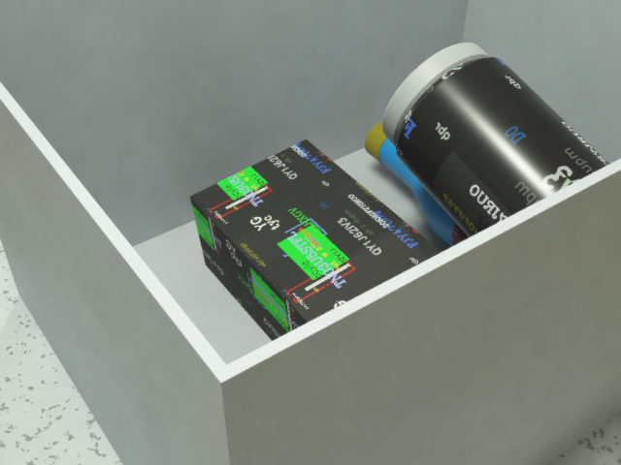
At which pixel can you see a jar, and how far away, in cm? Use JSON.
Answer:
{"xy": [482, 138], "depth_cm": 45.0}

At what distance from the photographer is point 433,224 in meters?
0.577

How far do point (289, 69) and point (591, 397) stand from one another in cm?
30.1

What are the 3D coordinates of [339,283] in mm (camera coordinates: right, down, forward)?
(16, 29, 472)

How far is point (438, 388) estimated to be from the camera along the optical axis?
12.72 inches

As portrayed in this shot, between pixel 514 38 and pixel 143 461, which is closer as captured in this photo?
pixel 143 461

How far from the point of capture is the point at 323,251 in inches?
19.34

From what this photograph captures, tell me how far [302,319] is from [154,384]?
0.160 metres

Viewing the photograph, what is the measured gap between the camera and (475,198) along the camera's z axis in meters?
0.453

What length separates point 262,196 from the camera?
530mm

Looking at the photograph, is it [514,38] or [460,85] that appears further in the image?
[514,38]

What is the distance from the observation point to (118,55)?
0.499 meters

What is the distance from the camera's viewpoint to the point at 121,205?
567 mm

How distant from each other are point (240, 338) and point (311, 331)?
0.944 ft

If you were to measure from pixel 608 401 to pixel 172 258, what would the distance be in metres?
0.303

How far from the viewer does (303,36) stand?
57.8 cm

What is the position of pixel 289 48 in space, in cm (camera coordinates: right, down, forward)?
(-1.5, -12.9, 57.7)

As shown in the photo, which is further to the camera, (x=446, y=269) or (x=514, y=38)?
(x=514, y=38)
